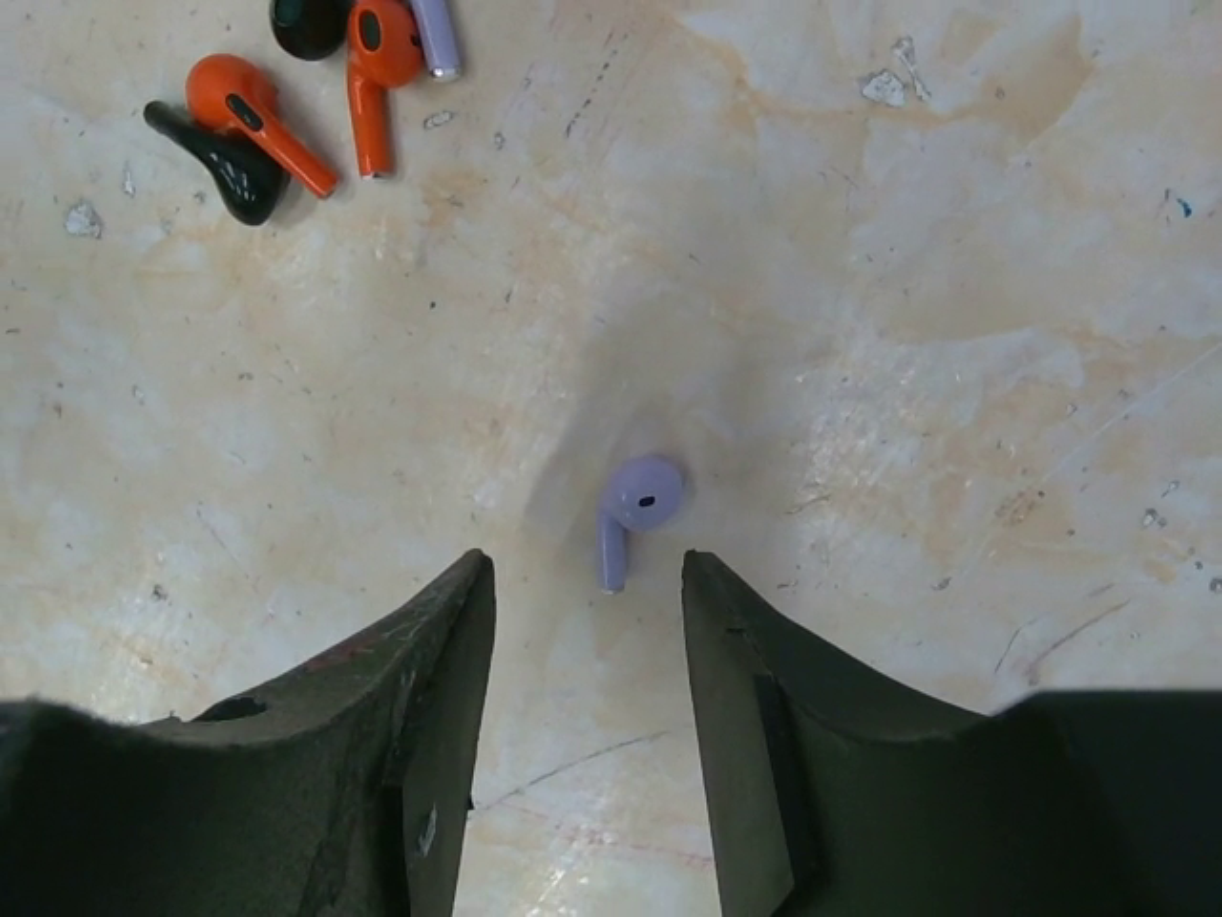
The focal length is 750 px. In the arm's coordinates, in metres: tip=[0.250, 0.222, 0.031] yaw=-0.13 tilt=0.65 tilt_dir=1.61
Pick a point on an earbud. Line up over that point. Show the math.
Earbud: pixel (642, 495)
Where the gripper would land: (604, 536)
Gap right in the picture ≈ 0.009 m
Gap up in the picture ≈ 0.011 m
Picture right, in the arm's axes = (cos(yaw), sin(yaw)) = (cos(-0.13), sin(-0.13)) = (0.992, -0.130)
Picture up, in the arm's axes = (-sin(yaw), cos(yaw)) = (0.130, 0.992)
Move = gap right × picture right + gap up × picture up = 0.009 × (0.992, -0.130) + 0.011 × (0.130, 0.992) = (0.010, 0.010) m
Goal = tip + move = (0.250, 0.222) + (0.010, 0.010) = (0.260, 0.232) m
Length of the move = √(0.010² + 0.010²) = 0.014 m
Already lined up (within 0.02 m)? 0.014 < 0.02, so yes
